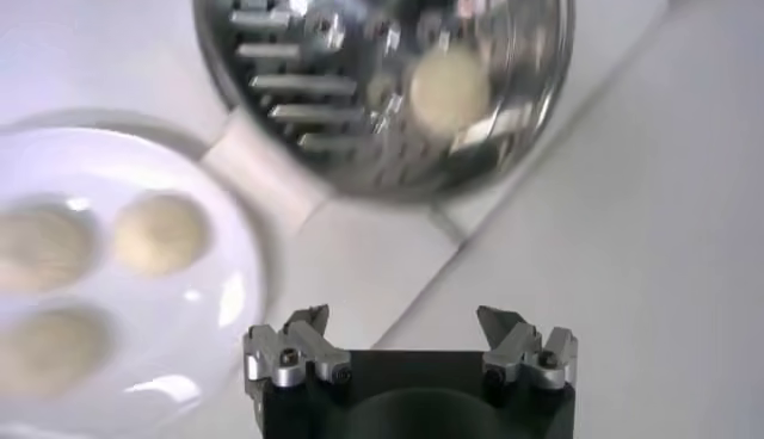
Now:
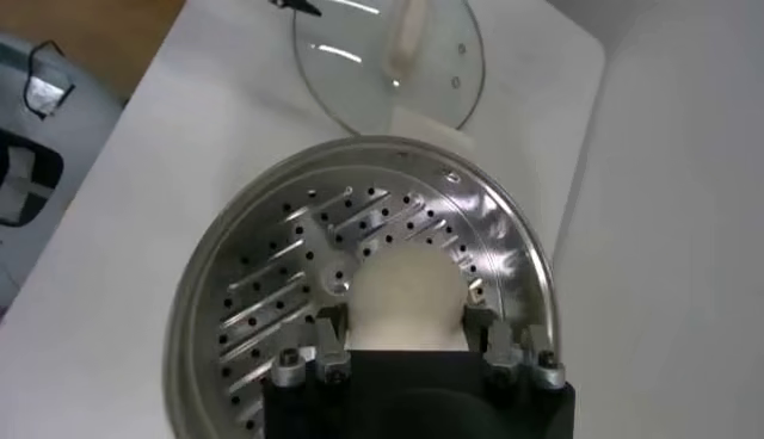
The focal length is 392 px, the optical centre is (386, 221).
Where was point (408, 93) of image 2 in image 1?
out of view
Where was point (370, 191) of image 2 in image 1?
out of view
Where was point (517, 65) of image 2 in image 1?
out of view
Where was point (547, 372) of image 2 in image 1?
on the gripper
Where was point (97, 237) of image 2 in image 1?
out of view
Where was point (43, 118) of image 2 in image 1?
out of view
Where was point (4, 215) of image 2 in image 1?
out of view
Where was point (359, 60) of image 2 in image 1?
out of view
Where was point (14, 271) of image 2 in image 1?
out of view
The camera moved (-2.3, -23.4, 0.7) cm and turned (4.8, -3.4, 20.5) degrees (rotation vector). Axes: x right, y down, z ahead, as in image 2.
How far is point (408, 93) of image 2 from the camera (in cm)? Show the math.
Match in image 1: out of view, so can't triangulate
Depth: about 54.4 cm
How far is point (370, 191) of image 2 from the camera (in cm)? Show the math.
Match in image 1: out of view, so can't triangulate
Depth: about 36.5 cm
